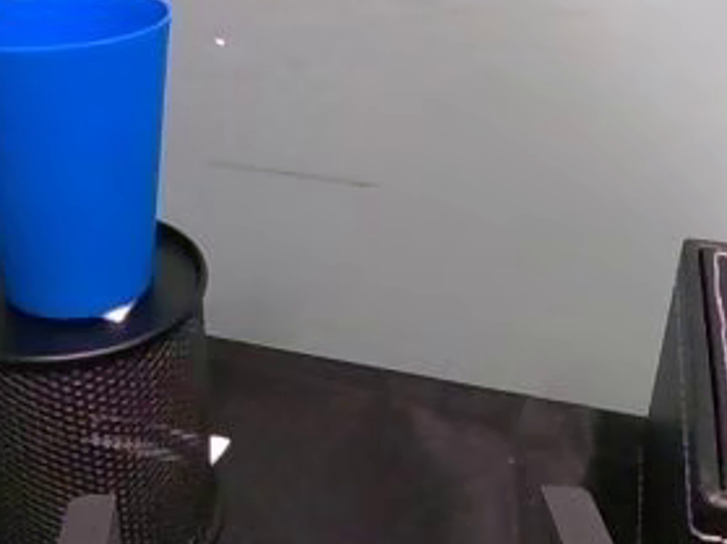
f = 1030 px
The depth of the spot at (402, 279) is 727 millimeters.
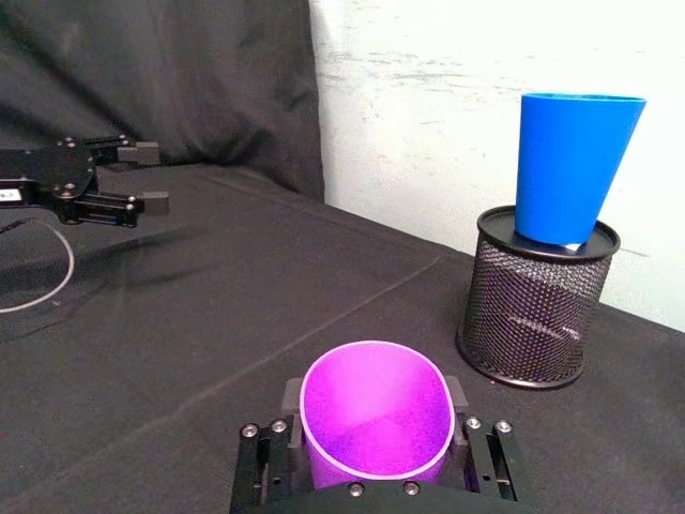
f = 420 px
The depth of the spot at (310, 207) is 594 millimeters.
